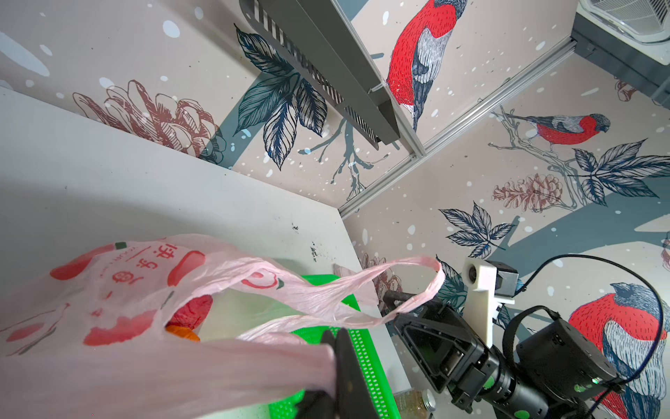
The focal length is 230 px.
Which lies at a shorter distance from the camera: the surface at 131,199 or the surface at 387,210?
Answer:
the surface at 131,199
Which lies at a shorter distance from the camera: the surface at 314,190 or the surface at 316,108?
Answer:
the surface at 316,108
Which lies at a shorter distance from the camera: the surface at 223,117 or the surface at 456,153?
Answer:
the surface at 223,117
